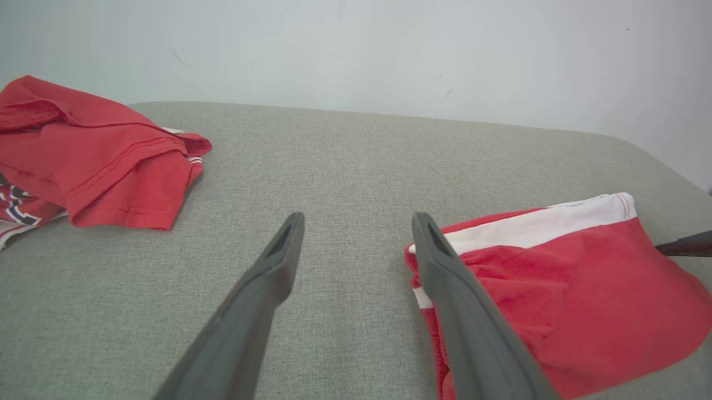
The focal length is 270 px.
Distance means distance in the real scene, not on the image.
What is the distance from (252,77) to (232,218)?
41.8 cm

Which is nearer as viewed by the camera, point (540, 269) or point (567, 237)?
point (540, 269)

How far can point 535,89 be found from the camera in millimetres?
630

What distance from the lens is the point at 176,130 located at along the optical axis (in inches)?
13.07

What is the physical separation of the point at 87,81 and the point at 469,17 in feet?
2.526

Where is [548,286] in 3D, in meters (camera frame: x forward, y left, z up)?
(0.182, -0.132, -0.063)

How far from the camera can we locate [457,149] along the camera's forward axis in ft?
1.231

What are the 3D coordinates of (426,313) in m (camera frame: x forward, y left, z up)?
(0.196, -0.052, -0.087)

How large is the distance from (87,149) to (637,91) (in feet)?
3.475

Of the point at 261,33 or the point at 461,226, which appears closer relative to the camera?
the point at 461,226

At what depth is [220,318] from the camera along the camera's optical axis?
6.5 centimetres

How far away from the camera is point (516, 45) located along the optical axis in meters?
0.562

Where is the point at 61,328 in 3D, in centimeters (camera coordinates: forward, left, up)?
(16.5, 18.9, -8.8)

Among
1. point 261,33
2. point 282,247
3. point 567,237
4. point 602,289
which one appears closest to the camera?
point 282,247

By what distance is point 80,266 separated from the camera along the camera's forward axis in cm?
19.5

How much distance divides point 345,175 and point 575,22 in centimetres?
63.0

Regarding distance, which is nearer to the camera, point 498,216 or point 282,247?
point 282,247

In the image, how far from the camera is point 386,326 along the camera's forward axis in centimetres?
19.5

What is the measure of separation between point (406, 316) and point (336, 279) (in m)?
0.059

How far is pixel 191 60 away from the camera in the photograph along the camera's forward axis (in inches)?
20.44

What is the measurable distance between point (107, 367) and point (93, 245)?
0.100 m

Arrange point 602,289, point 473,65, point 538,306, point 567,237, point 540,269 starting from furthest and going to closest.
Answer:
point 473,65, point 567,237, point 602,289, point 540,269, point 538,306

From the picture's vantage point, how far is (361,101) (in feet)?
1.994
